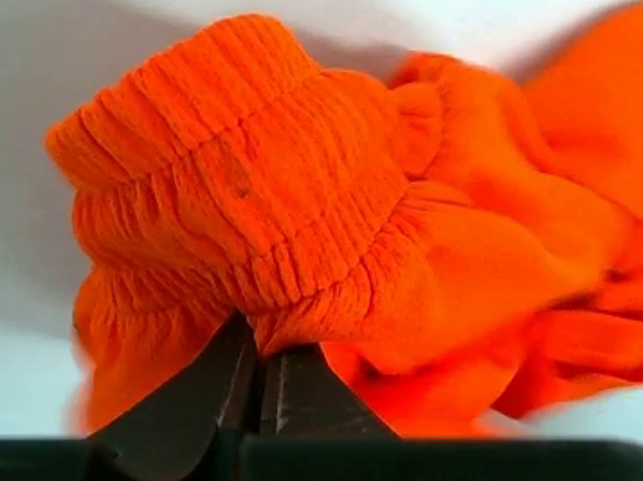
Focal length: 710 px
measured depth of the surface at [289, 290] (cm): 13.3
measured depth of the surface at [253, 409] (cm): 9.6
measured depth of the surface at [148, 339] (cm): 14.4
